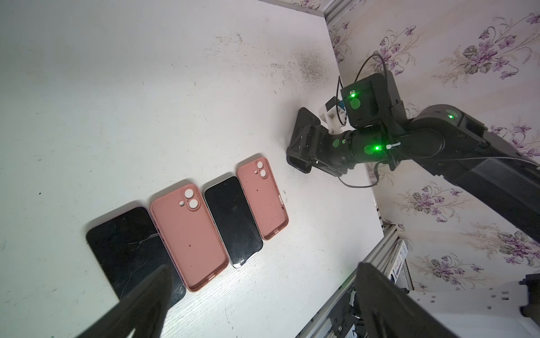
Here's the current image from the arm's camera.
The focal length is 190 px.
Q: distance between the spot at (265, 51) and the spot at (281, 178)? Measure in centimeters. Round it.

29 cm

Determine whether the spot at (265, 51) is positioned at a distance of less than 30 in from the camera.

yes

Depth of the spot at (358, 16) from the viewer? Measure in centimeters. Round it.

61 cm

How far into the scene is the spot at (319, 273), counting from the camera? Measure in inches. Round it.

18 in

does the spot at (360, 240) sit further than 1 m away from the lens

no

